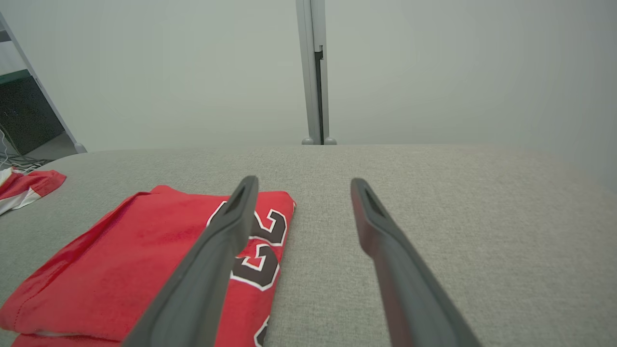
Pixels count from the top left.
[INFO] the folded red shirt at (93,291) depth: 17.7cm
